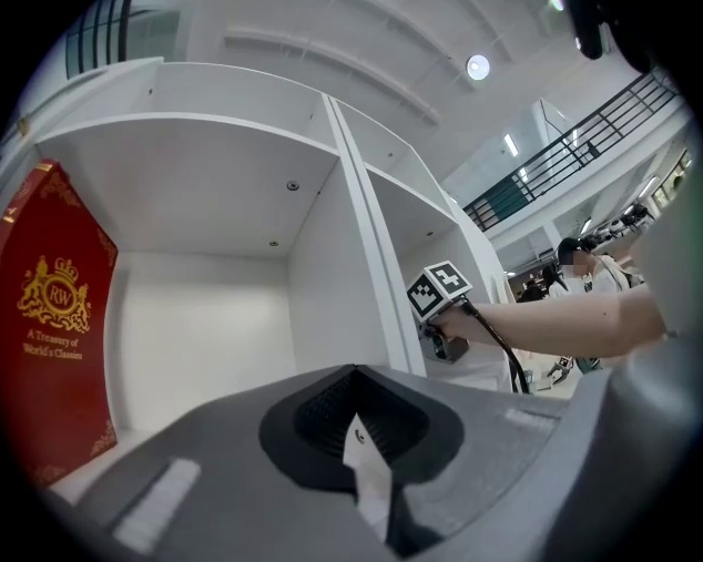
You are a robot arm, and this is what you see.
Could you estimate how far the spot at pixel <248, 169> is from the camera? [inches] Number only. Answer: 5.6
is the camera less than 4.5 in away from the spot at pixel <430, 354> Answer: Nope
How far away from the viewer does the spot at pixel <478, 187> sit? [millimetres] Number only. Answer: 3127
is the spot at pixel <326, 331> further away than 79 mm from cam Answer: Yep
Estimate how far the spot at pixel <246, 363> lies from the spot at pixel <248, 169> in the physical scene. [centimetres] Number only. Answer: 27.7
